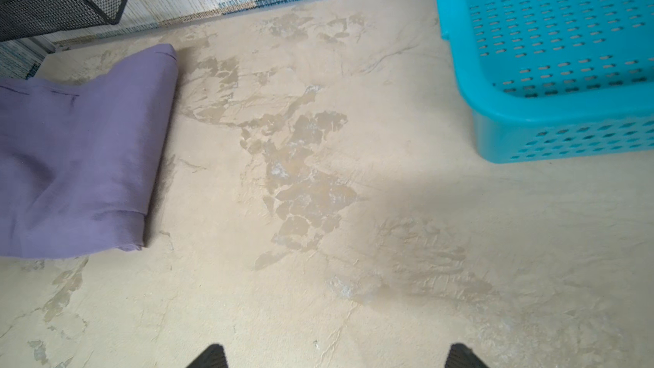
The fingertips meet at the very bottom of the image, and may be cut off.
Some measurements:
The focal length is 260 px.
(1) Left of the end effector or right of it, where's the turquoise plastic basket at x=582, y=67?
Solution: right
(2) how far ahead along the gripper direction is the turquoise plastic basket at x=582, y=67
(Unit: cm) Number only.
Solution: 19.6
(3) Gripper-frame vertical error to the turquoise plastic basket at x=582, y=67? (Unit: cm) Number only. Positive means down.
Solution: -9.5
